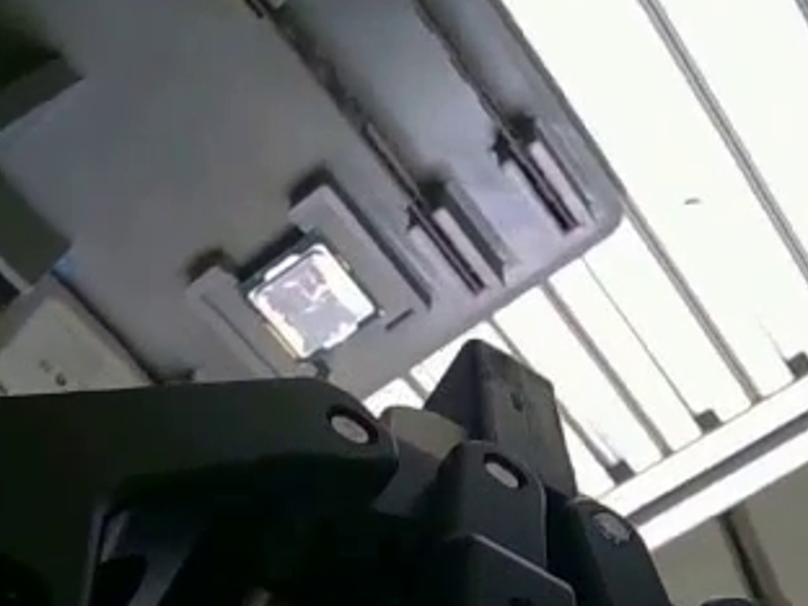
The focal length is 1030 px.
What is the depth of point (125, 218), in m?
0.345
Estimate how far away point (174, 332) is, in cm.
36.7
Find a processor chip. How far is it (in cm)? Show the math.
Position in the image: (309, 296)
Edge pixels: (280, 262), (343, 341)
Size in pixels = sqrt((343 - 280)^2 + (341 - 262)^2) = 101 px
Actual size ≈ 3.5 cm
Distance from the camera = focal length * actual size / size in pixels = 1030 * 3.5 / 101 = 35.7 cm
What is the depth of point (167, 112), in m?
0.327
